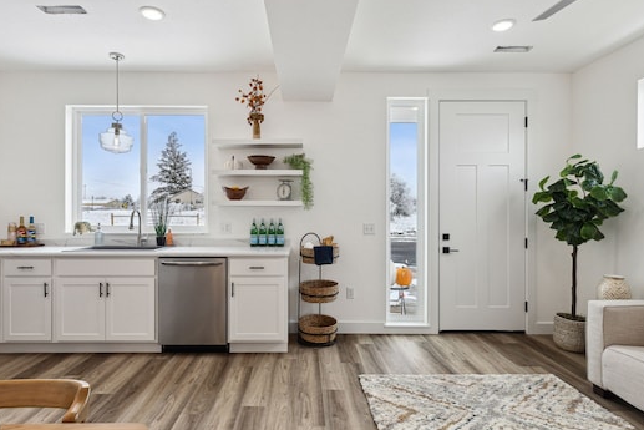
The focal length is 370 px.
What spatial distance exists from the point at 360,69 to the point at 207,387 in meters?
3.28

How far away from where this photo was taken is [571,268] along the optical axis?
4073mm

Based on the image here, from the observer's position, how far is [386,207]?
3996 millimetres

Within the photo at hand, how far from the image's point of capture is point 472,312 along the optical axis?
408cm

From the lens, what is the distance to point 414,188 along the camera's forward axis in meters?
4.23

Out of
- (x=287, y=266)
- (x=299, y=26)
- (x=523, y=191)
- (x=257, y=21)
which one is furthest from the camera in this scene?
(x=523, y=191)

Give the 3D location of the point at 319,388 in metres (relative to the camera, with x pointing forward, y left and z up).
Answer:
(2.76, 0.03, -1.28)

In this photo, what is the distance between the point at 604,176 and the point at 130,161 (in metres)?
4.83

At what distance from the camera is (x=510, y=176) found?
13.4 feet

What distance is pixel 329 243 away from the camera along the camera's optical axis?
375 cm

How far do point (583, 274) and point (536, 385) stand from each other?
1677 millimetres

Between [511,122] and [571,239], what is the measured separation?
1.36 meters

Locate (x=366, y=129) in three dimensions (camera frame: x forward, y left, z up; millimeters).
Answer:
(3999, -471, 924)

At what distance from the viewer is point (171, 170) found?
158 inches

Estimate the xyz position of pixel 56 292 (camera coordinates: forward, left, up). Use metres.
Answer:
(3.26, 2.41, -0.70)

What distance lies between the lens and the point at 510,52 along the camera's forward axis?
3.54 meters

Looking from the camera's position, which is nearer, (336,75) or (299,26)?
(299,26)

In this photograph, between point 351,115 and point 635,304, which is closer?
point 635,304

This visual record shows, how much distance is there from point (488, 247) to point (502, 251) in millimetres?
152

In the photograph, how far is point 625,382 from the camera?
8.11ft

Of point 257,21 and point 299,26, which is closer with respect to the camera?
point 299,26

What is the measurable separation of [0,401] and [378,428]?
188 cm

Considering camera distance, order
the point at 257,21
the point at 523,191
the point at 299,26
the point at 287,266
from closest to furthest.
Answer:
the point at 299,26 → the point at 257,21 → the point at 287,266 → the point at 523,191
